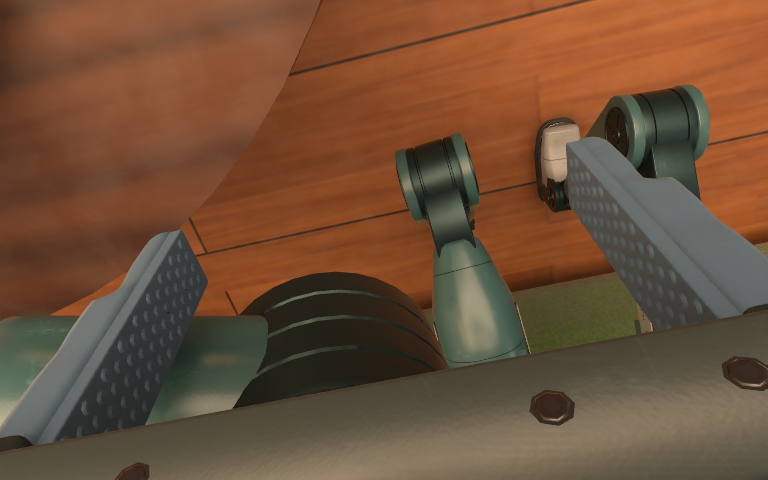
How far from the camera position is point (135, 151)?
1.077 ft

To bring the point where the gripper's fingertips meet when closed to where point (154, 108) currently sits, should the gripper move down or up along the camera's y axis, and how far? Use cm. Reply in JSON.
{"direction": "up", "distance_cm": 7.2}

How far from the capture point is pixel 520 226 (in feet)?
4.093

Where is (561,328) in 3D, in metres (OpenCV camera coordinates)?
(0.379, 0.189, 1.115)

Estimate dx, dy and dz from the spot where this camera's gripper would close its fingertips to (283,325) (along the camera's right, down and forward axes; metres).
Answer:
(-0.029, 0.034, 0.012)

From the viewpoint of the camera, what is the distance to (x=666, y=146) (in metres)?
0.656

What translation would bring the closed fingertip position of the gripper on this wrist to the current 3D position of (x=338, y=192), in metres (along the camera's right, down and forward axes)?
(-0.101, -0.102, 1.038)

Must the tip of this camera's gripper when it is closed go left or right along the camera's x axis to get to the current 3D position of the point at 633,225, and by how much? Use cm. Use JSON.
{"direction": "right", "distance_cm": 5.3}

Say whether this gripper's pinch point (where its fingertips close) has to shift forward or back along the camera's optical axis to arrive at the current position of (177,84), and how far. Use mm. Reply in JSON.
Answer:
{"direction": "forward", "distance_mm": 154}

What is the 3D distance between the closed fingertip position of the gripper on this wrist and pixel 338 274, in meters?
0.044

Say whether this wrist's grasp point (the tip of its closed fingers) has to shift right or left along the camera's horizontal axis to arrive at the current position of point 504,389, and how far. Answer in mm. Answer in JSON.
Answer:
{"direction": "right", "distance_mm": 17}

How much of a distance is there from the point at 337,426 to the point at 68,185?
34.6cm

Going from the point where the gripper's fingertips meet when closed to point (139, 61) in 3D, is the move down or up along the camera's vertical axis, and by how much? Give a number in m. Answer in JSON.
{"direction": "up", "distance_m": 0.095}

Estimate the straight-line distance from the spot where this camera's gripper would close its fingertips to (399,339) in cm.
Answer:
3.9

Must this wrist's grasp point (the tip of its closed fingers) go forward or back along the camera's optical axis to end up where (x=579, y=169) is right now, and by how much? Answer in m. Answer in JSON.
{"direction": "back", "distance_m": 0.019}

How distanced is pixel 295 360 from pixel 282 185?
1.064 m

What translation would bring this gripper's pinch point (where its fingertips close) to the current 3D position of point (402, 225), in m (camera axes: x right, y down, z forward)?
(0.047, -0.028, 1.087)

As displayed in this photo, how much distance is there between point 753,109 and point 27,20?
1288 millimetres

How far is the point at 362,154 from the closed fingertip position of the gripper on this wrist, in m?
1.008

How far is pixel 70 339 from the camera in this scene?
4.57 inches
